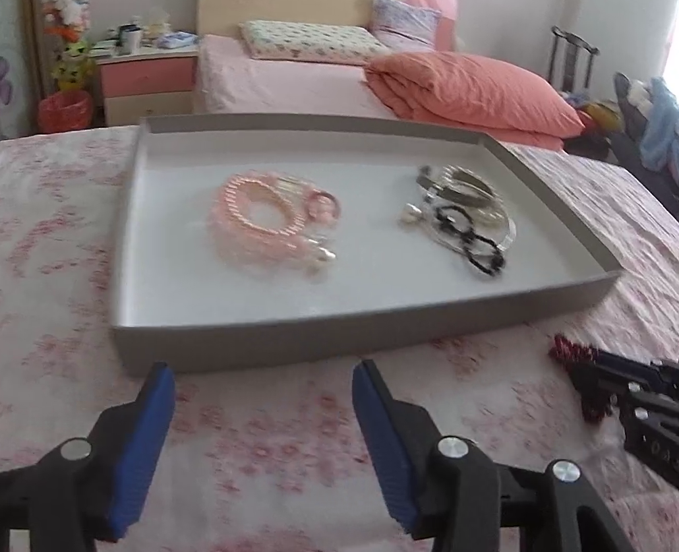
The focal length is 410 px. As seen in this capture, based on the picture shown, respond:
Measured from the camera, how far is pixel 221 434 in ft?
0.49

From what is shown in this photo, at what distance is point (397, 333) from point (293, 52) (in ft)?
5.49

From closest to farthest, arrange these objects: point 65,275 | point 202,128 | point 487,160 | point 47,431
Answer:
point 47,431 < point 65,275 < point 202,128 < point 487,160

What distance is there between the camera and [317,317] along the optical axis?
0.16 metres

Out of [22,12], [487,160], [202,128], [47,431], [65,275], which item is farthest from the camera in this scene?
[22,12]

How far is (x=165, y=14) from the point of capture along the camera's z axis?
1589mm

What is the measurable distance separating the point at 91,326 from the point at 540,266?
297 millimetres

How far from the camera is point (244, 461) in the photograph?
143mm

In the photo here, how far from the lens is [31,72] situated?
139.8cm

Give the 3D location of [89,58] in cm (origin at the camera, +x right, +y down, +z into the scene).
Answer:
(-108.6, -100.8, 138.6)

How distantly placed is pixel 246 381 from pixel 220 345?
0.082ft

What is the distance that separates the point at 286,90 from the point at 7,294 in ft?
4.25

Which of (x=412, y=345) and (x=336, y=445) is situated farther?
(x=412, y=345)

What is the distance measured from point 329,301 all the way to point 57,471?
0.543 ft

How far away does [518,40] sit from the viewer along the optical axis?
2367 mm

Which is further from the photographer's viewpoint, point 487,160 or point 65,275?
point 487,160

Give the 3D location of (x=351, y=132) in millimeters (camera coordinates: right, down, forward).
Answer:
(13, -122, 335)

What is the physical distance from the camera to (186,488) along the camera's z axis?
0.423ft

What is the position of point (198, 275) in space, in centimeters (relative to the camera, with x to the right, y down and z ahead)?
(-7.5, 0.0, 20.7)

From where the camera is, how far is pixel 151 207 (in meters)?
0.24

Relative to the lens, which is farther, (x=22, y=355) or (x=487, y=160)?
(x=487, y=160)

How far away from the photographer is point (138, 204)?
23.2 centimetres

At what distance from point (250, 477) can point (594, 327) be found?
248 mm
